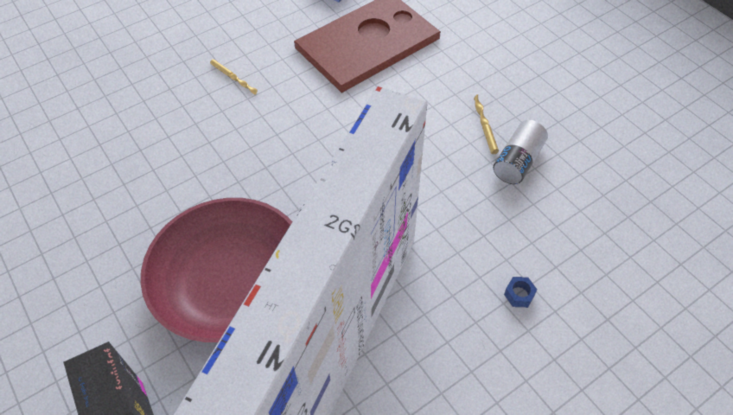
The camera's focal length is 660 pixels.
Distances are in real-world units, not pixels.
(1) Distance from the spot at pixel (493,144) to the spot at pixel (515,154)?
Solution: 3 centimeters
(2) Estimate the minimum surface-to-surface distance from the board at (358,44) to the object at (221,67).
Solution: 6 centimeters
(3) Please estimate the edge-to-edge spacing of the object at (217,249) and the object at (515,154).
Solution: 16 centimeters
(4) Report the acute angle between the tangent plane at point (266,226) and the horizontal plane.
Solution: 44 deg
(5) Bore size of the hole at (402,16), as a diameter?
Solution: 2 centimeters
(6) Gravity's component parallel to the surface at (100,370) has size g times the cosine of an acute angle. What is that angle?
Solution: 90 deg
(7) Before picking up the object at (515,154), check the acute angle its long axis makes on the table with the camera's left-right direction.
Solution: 58 deg
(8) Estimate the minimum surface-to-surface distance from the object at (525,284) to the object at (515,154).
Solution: 9 centimeters
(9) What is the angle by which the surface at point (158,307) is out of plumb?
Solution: 34 deg
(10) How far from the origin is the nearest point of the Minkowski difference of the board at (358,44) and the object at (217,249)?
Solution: 15 centimeters
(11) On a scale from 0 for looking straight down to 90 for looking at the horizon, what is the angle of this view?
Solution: 35 deg
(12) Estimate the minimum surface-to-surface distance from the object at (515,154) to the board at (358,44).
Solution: 13 centimeters
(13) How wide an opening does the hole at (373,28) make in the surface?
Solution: 3 centimeters
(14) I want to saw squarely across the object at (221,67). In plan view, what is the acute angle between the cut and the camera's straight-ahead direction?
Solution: 42 deg
